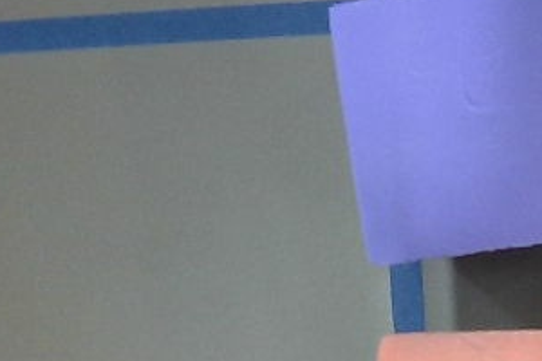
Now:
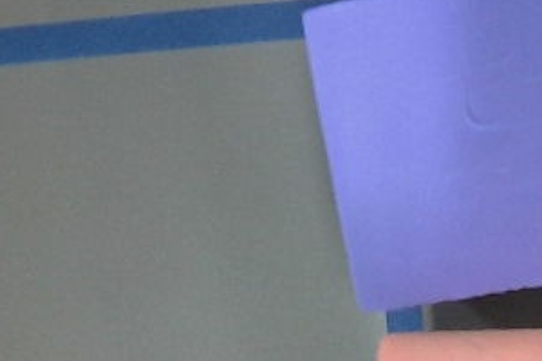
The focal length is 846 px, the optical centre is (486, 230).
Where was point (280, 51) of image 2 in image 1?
[308, 44]
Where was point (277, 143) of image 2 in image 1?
[299, 125]
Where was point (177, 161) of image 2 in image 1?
[211, 139]
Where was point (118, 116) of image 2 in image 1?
[160, 98]
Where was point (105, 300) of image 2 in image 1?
[142, 262]
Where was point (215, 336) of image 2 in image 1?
[239, 297]
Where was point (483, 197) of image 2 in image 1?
[476, 169]
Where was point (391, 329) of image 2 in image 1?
[395, 294]
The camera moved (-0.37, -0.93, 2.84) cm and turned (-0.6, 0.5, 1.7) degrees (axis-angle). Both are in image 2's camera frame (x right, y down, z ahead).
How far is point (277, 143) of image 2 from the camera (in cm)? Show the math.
In image 1: (299, 125)
Lens distortion: small
Corrected for the turn = (299, 125) rotated by (0.6, -0.5, -1.7) degrees = (288, 122)
Disparity in y = 122 - 143 = -21 px
Pixels from centre = 122 - 230 = -108 px
Depth = (focal length * move down - pixels from centre * move ahead) / disparity = (846 * (-0.93) - (-108) * 2.84) / (-21) = (-786.78 - (-306.72)) / (-21) = -480.06 / (-21) = 22.9 cm
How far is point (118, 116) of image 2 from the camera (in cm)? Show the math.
In image 1: (160, 98)
Lens distortion: small
Corrected for the turn = (160, 98) rotated by (0.6, -0.5, -1.7) degrees = (147, 98)
Disparity in x = 147 - 118 = 29 px
Pixels from centre = 147 - 486 = -339 px
Depth = (focal length * move right - pixels from centre * move ahead) / disparity = (846 * (-0.37) - (-339) * 2.84) / 29 = (-313.02 - (-962.76)) / 29 = 649.74 / 29 = 22.4 cm
